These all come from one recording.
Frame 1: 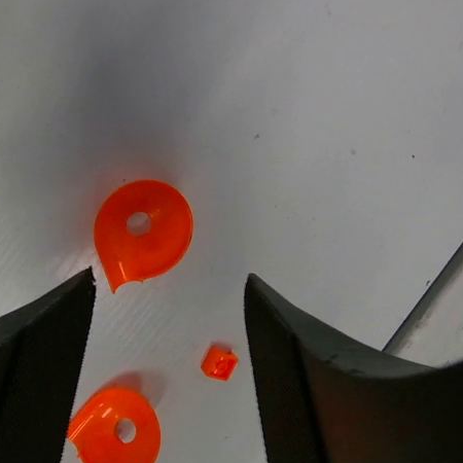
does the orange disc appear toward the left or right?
left
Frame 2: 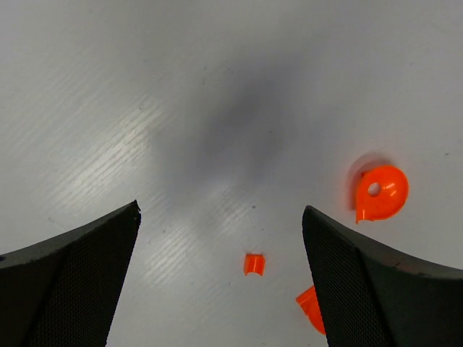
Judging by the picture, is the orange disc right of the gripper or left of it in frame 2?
right
